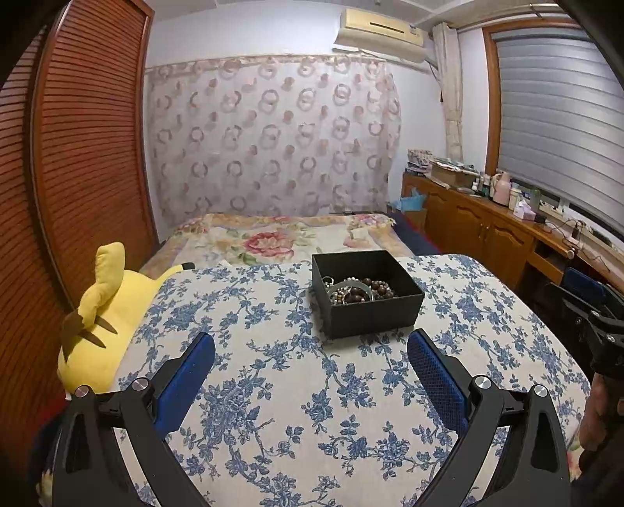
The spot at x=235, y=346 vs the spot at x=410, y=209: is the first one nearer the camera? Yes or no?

Yes.

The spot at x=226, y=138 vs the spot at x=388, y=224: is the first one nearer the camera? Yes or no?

No.

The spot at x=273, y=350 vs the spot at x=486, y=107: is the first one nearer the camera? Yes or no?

Yes.

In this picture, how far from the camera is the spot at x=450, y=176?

Roughly 1.55 m.

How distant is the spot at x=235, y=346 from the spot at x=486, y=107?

Approximately 2.37 m.

